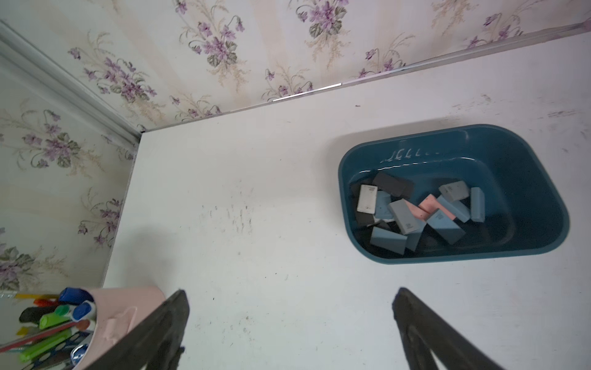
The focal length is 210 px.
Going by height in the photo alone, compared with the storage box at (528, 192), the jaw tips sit lower.
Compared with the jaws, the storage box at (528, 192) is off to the right.
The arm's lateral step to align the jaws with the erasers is 16.1 cm right.
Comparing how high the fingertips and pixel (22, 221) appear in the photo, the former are lower.
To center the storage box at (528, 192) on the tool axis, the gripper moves 30.4 cm right and 4.3 cm down.
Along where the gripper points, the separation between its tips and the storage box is 17.0 cm.
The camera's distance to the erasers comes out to 29.2 cm.
